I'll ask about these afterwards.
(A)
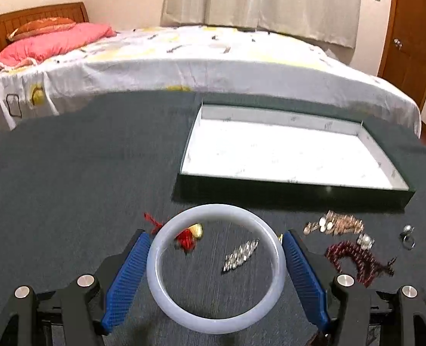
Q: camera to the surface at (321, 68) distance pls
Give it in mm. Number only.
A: 621
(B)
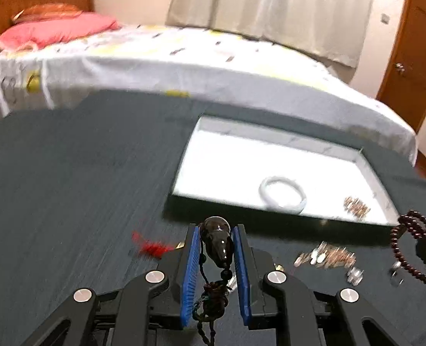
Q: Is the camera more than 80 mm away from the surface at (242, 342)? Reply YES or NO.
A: YES.
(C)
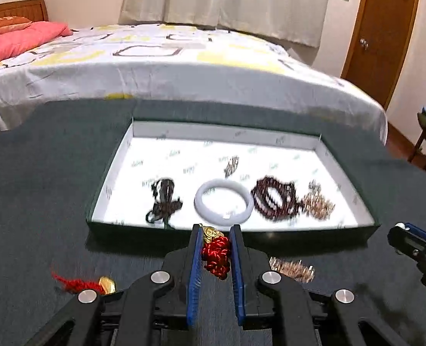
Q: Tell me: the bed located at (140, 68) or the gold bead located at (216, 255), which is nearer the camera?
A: gold bead
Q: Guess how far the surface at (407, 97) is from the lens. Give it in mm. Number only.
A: 1874
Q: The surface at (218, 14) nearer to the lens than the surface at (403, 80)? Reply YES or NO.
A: YES.
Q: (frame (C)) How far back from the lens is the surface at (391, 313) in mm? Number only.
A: 172
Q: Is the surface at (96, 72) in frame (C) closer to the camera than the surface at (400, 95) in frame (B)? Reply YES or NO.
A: YES.
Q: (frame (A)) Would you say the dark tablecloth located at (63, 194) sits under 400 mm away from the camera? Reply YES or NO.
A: YES.
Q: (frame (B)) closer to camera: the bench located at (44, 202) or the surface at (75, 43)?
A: bench located at (44, 202)
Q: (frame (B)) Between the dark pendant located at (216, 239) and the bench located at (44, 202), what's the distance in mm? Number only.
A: 244
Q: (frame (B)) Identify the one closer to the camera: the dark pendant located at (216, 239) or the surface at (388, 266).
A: dark pendant located at (216, 239)
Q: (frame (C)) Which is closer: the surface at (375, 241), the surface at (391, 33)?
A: surface at (375, 241)
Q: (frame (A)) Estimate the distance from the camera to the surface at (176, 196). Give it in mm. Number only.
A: 277
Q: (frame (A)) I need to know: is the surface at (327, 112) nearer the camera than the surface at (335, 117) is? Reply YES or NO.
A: NO.
